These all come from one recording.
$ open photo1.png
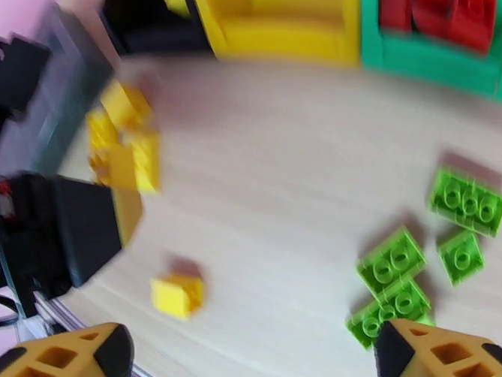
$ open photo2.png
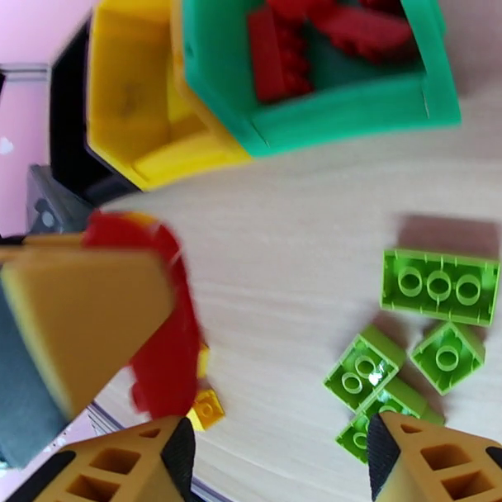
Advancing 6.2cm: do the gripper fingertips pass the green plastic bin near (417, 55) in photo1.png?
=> no
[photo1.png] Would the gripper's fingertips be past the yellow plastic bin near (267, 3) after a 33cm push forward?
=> yes
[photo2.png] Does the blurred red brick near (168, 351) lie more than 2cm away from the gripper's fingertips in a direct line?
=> yes
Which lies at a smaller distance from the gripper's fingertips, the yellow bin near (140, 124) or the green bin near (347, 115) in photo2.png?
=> green bin
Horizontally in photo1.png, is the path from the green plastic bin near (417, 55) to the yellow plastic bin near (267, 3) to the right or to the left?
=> left
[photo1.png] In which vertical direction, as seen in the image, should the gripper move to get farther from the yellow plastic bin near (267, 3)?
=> down
